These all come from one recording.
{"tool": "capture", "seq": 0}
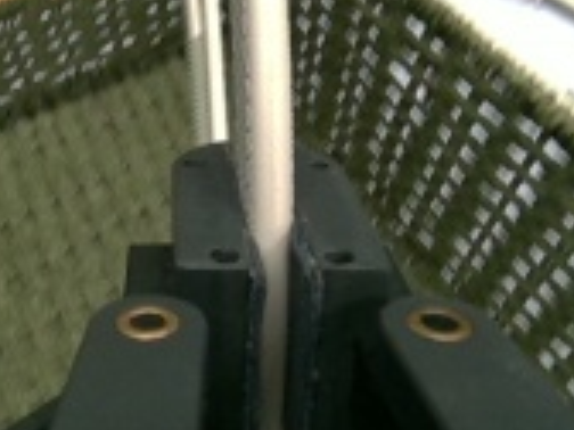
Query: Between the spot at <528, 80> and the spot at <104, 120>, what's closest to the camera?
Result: spot at <528, 80>
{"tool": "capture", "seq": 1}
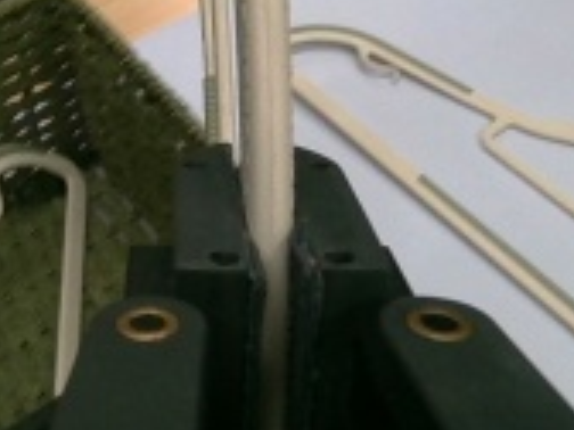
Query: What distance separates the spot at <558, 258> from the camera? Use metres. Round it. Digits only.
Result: 0.40
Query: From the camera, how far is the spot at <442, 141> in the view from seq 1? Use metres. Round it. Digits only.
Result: 0.44
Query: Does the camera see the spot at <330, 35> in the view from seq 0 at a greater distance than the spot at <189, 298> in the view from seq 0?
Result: yes
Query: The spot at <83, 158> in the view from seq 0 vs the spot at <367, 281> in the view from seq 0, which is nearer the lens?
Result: spot at <367, 281> in the view from seq 0
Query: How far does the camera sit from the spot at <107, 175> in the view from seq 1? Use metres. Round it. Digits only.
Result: 0.40
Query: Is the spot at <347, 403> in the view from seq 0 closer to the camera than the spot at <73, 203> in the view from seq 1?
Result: yes
